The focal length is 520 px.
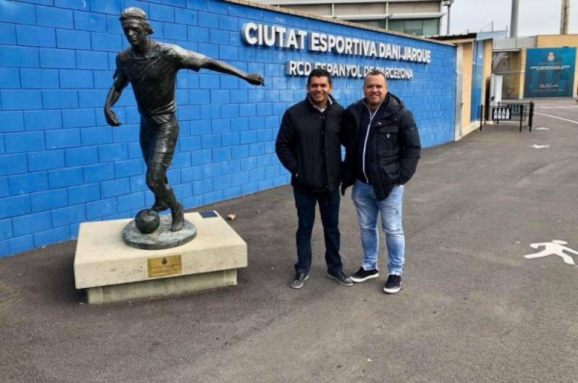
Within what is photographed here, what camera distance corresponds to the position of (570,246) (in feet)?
18.1

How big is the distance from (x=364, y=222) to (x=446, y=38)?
13877 millimetres

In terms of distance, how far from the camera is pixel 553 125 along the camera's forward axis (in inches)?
771

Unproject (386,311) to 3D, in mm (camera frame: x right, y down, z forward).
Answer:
(746, 923, 3975)

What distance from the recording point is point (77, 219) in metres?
5.95

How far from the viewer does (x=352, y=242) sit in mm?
5793

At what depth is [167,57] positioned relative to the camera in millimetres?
4129

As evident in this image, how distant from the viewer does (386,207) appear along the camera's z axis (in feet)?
13.8

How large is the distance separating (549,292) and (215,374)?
2858mm

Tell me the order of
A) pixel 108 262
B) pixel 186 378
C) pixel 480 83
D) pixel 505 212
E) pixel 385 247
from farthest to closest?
pixel 480 83 → pixel 505 212 → pixel 385 247 → pixel 108 262 → pixel 186 378

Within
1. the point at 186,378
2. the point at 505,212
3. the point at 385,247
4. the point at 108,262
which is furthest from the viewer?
the point at 505,212

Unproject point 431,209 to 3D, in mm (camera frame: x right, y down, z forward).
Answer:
(2015, 249, 7324)

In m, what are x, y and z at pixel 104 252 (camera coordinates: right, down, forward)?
(-1.47, 0.49, 4.14)

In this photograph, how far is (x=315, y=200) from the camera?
4.42m

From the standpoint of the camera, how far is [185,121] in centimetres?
718

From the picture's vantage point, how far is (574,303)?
159 inches

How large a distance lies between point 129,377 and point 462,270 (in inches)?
124

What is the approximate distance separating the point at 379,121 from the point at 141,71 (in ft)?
6.33

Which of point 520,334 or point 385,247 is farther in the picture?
point 385,247

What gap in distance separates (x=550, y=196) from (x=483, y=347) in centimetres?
544

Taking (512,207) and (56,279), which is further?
(512,207)

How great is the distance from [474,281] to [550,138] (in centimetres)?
1303

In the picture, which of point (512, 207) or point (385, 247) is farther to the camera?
point (512, 207)
